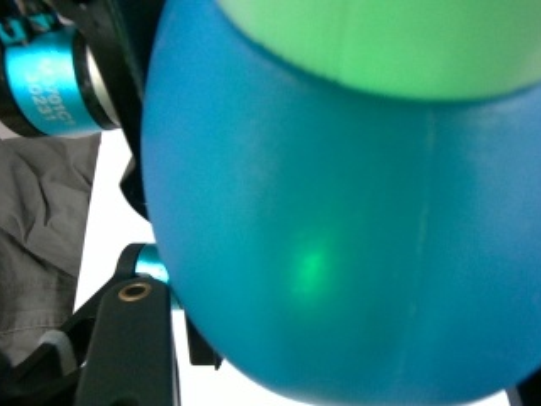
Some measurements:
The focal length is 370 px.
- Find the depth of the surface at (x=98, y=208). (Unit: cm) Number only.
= 31.9
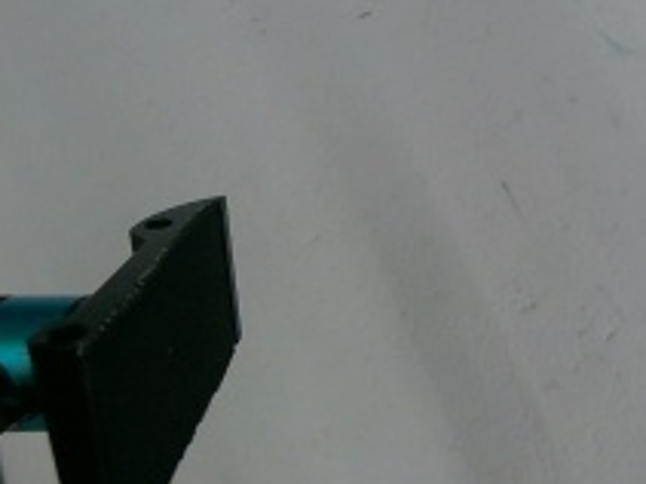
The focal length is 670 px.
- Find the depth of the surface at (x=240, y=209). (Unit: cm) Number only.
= 24.6
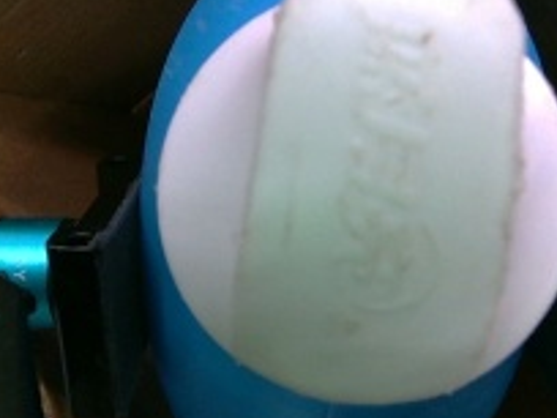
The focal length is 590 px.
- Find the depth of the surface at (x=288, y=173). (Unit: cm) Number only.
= 6.1
